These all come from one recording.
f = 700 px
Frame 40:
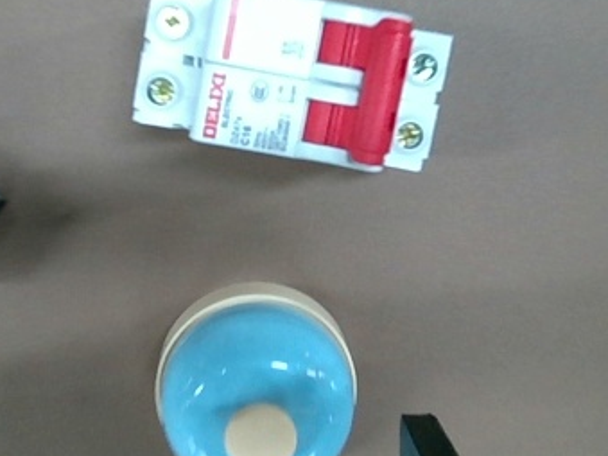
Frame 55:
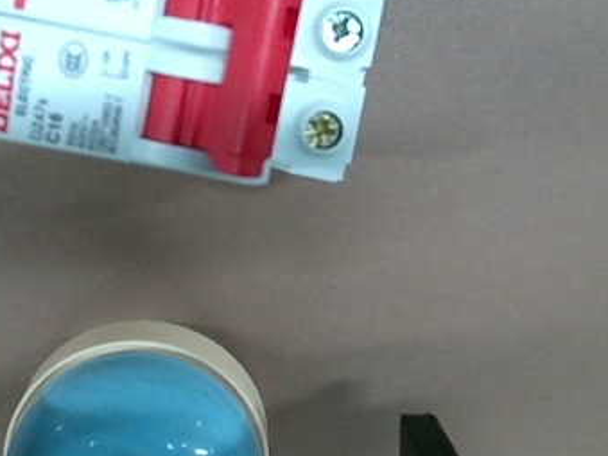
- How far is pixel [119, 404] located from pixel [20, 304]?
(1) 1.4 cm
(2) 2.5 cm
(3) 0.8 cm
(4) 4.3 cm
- (4)
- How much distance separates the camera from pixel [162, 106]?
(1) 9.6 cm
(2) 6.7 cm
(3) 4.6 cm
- (1)
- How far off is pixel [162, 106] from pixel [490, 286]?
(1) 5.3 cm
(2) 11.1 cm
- (2)
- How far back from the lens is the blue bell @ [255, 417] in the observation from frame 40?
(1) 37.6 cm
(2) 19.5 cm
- (2)
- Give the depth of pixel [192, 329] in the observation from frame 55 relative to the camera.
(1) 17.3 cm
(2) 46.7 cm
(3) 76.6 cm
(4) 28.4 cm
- (1)
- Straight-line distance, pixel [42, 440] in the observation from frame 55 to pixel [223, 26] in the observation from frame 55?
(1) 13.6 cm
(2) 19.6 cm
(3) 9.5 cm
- (3)
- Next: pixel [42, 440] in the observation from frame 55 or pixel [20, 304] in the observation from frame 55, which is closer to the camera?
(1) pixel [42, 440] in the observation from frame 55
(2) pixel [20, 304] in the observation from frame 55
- (1)
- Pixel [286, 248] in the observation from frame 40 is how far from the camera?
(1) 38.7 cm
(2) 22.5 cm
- (2)
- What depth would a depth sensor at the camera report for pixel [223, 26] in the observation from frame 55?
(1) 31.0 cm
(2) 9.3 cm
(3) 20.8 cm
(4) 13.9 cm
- (2)
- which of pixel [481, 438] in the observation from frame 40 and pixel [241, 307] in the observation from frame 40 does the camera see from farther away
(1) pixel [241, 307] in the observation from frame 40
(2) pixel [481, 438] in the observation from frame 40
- (2)
